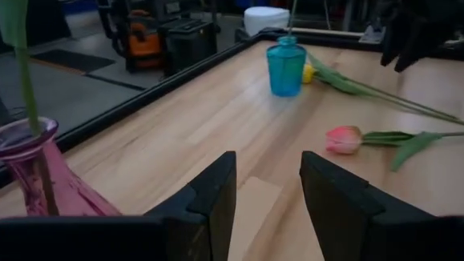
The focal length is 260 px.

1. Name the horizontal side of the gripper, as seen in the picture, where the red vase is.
Left.
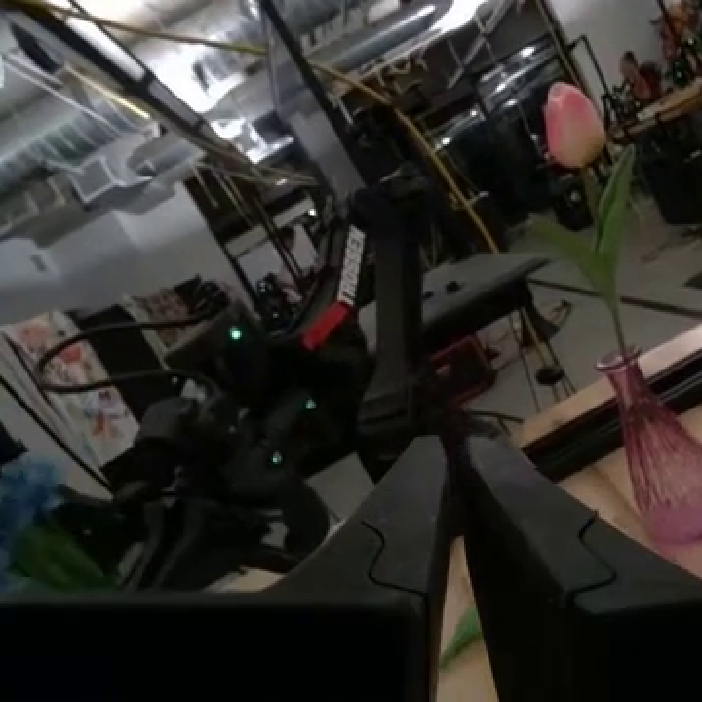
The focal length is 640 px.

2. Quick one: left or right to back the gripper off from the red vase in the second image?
Left.
